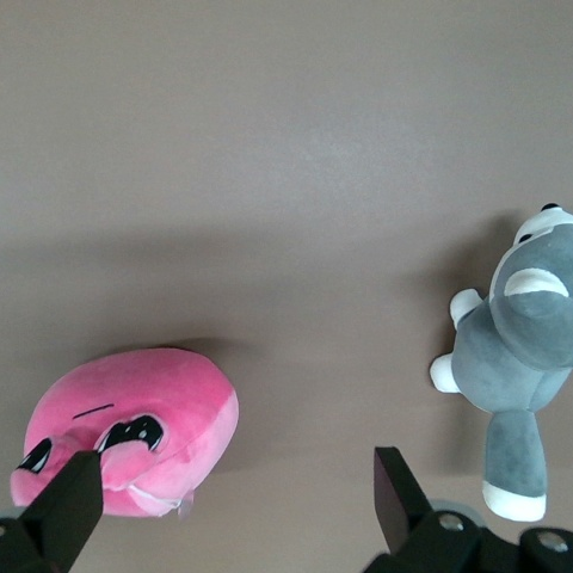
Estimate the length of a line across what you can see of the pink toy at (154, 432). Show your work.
True span ≈ 16.2 cm
Endpoints: (32, 419), (229, 441)
Apparent span = sqrt((229 - 32)^2 + (441 - 419)^2) = 198 px
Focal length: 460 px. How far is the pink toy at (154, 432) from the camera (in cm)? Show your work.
Depth = focal length * true span / apparent span = 460 * 16.2 / 198 = 37.6 cm
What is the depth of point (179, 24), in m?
0.43
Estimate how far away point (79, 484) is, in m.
0.13
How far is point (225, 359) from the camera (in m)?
0.49
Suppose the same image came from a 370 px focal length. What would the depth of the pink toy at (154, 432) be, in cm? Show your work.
Depth = focal length * true span / apparent span = 370 * 16.2 / 198 = 30.3 cm
